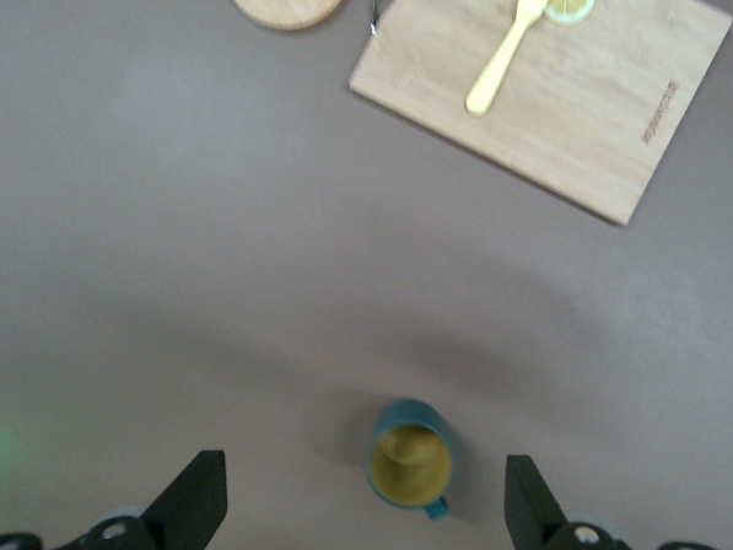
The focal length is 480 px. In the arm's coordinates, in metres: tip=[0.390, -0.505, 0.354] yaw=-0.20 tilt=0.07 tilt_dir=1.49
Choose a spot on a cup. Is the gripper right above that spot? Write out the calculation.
Cup: at (413, 454)
Spot straight below the gripper: (390, 350)
Gap right in the picture: about 0.022 m
Gap up in the picture: about -0.117 m
Picture right, in the arm's axes = (cos(yaw), sin(yaw)) = (cos(-0.20), sin(-0.20)) = (0.980, -0.199)
Picture up, in the arm's axes = (-sin(yaw), cos(yaw)) = (0.199, 0.980)
Move = gap right * picture right + gap up * picture up = 0.022 * (0.980, -0.199) + (-0.117) * (0.199, 0.980) = (-0.002, -0.119) m
Goal = tip + move = (0.390, -0.505) + (-0.002, -0.119) = (0.388, -0.624) m
Distance to move = sqrt((-0.002)^2 + (-0.119)^2) = 0.119 m
Lined up (within 0.02 m)? 0.119 >= 0.02, so no
